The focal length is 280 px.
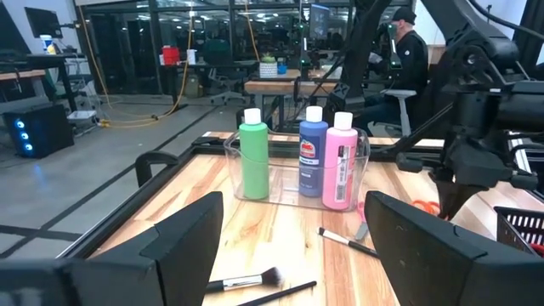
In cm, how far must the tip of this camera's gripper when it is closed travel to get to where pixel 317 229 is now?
34.5

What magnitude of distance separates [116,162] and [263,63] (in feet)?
5.814

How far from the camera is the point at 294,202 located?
49.7cm

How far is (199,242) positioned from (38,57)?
4218 mm

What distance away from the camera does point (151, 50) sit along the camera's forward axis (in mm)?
4576

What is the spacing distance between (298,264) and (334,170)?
0.158 meters

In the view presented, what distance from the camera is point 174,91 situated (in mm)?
4577

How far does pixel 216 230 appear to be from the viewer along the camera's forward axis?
0.309ft

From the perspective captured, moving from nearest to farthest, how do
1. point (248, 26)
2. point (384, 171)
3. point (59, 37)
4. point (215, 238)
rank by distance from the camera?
point (215, 238) < point (384, 171) < point (59, 37) < point (248, 26)

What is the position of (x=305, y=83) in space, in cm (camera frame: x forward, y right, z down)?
(182.0, 20.9, -47.5)

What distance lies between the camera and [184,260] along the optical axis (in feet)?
0.226

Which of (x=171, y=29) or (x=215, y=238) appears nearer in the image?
(x=215, y=238)

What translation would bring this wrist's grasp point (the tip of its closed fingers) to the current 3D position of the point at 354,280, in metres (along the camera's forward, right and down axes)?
(0.230, 0.089, 0.136)

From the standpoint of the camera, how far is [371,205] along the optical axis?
102 mm

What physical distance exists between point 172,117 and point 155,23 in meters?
1.642

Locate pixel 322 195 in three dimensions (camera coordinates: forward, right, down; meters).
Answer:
(0.472, 0.083, 0.068)

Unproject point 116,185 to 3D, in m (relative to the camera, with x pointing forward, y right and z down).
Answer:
(2.263, -1.300, 0.249)

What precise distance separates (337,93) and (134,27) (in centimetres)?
495.2

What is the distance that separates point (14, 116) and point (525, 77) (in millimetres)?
3671

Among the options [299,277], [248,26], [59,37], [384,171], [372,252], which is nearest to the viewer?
[299,277]

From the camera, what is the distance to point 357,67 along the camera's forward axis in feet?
1.903

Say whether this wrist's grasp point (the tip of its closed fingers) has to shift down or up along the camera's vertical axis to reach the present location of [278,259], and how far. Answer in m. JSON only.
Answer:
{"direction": "down", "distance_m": 0.123}

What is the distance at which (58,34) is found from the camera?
10.846 ft

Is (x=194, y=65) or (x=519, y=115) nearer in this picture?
(x=519, y=115)

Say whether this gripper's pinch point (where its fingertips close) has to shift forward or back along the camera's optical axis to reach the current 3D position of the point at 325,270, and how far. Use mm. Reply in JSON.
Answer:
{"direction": "forward", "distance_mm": 247}

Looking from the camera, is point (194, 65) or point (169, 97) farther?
point (169, 97)

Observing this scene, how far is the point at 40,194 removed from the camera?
2.146 meters
